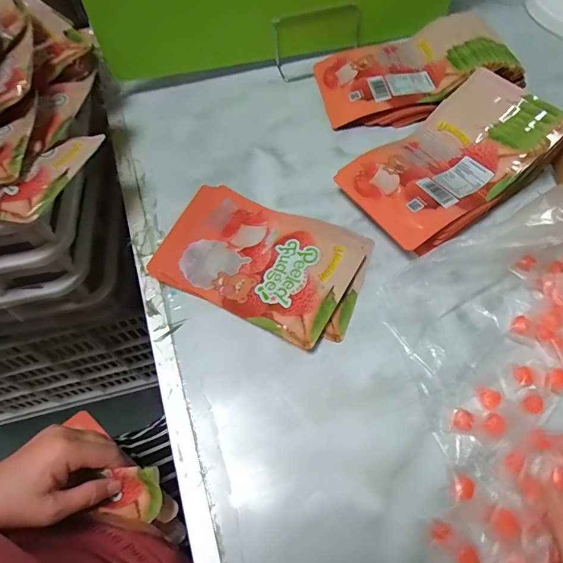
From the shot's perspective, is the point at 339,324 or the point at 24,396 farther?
the point at 24,396

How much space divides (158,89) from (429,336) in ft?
1.973

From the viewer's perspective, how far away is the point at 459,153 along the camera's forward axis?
1.808ft

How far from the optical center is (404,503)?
0.372m

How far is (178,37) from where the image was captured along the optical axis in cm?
75.9

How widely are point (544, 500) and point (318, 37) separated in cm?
73.9

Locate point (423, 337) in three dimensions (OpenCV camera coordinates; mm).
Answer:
(165, 66, 454)

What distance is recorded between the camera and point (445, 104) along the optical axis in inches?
22.62

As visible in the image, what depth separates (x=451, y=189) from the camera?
0.519 m

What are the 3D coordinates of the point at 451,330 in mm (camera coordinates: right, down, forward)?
(199, 57, 457)

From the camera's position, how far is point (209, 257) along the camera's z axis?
52.0cm

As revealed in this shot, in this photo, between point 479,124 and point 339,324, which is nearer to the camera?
point 339,324

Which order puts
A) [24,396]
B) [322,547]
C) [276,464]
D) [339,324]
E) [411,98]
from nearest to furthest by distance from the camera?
[322,547] → [276,464] → [339,324] → [411,98] → [24,396]

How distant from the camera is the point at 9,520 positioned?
0.326 metres

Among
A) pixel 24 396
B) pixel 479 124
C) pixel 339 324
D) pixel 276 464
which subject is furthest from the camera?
pixel 24 396

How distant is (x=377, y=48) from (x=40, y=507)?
0.769 meters

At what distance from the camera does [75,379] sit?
96.3cm

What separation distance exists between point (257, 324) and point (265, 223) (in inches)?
5.93

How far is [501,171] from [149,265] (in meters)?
0.473

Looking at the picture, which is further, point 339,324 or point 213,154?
point 213,154

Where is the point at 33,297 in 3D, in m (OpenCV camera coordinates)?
(-0.342, 0.023, 0.553)

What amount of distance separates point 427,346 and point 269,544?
0.865 feet

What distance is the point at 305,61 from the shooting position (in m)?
0.703
